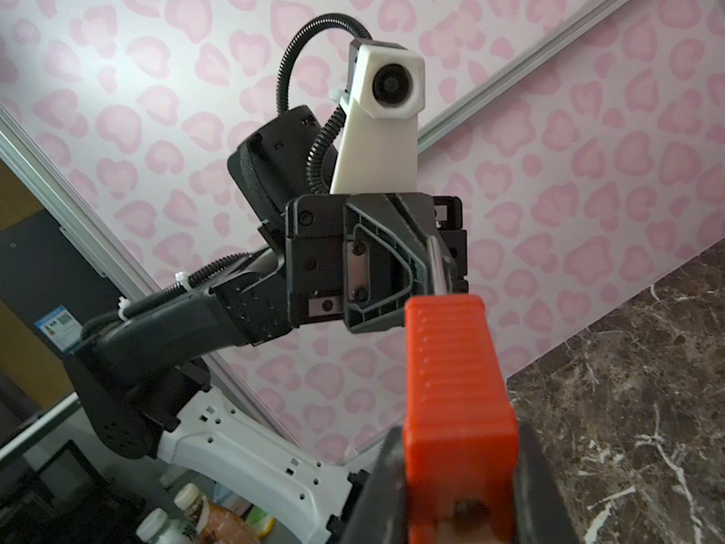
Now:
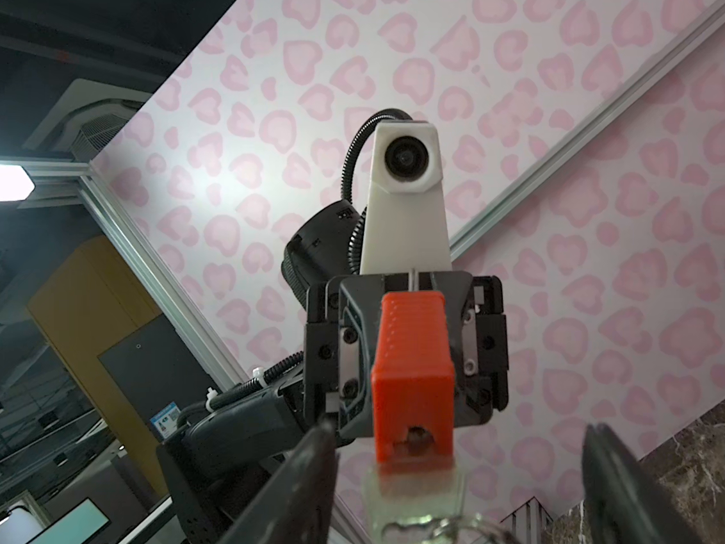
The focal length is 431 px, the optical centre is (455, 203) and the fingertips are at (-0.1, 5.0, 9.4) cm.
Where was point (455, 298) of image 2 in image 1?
[423, 218]
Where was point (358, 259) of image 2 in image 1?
[321, 172]
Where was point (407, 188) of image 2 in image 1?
[391, 114]
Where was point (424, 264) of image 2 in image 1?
[392, 186]
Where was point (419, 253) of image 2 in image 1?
[389, 176]
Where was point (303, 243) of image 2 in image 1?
[264, 145]
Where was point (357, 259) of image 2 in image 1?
[318, 171]
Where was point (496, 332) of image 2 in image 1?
[458, 245]
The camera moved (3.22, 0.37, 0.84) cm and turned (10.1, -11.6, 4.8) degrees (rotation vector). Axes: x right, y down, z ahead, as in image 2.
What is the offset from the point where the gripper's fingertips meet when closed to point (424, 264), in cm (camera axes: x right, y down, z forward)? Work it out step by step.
Same point in image 1: (392, 186)
Lens distortion: small
Without the rotation = (392, 186) rotated by (-10.1, 11.6, -4.8) degrees = (482, 264)
Disparity in x = 482 - 424 = 58 px
Pixels from centre = 482 - 455 = 27 px
Depth = (focal length * move right - pixels from centre * move ahead) / disparity = (431 * 3.22 - 27 * 0.84) / 58 = (1387.82 - 22.68) / 58 = 1365.14 / 58 = 23.5 cm
Right of the camera: about -1.7 cm
Down from the camera: about 3.1 cm
From the fingertips = (right, down, depth) - fingertips = (-1.7, 3.1, 23.5) - (-0.1, 5.0, 9.4) = (-1.6, -1.9, 14.1) cm
Between the fingers? no
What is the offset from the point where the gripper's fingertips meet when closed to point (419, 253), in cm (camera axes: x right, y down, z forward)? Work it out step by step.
Same point in image 1: (389, 176)
Lens distortion: small
Without the rotation = (389, 176) rotated by (-10.1, 11.6, -4.8) degrees = (478, 254)
Disparity in x = 478 - 419 = 59 px
Pixels from centre = 478 - 455 = 23 px
Depth = (focal length * move right - pixels from centre * move ahead) / disparity = (431 * 3.22 - 23 * 0.84) / 59 = (1387.82 - 19.32) / 59 = 1368.5 / 59 = 23.2 cm
Right of the camera: about -1.9 cm
Down from the camera: about 2.5 cm
From the fingertips = (right, down, depth) - fingertips = (-1.9, 2.5, 23.2) - (-0.1, 5.0, 9.4) = (-1.8, -2.5, 13.8) cm
Between the fingers? no
